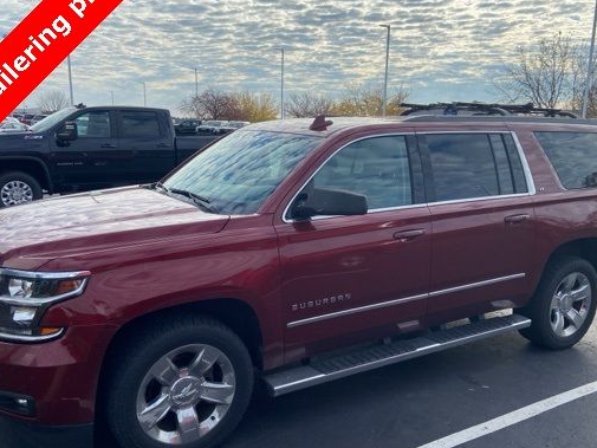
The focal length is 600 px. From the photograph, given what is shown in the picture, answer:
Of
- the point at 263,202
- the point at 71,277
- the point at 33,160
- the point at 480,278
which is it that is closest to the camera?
the point at 71,277

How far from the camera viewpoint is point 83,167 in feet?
35.7

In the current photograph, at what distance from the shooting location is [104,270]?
2984 millimetres

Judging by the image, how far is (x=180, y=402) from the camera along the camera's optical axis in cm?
331

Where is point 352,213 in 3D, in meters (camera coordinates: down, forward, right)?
(-0.06, 3.51, 0.32)

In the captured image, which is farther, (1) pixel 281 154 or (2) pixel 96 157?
(2) pixel 96 157

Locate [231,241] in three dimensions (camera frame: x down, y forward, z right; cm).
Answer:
(10, 334, -37)

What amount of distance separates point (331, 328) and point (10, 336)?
183 centimetres

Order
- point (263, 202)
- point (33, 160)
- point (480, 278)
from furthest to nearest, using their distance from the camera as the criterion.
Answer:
point (33, 160), point (480, 278), point (263, 202)

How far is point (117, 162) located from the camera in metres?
11.2

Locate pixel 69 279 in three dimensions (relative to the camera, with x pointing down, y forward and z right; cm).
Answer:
(27, 292, -111)

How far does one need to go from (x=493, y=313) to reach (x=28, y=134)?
8.53 m

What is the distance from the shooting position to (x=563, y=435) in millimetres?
3712

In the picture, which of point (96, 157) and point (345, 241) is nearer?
point (345, 241)

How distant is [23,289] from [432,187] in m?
2.68

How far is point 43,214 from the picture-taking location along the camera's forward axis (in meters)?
3.72

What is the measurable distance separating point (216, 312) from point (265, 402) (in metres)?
1.00

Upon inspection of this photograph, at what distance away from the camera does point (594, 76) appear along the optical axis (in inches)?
1328

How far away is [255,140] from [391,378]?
206 centimetres

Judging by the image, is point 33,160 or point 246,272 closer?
point 246,272

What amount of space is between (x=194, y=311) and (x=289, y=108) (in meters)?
46.9

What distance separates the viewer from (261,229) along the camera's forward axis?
3.46 metres

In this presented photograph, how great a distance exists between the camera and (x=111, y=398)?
3.08m
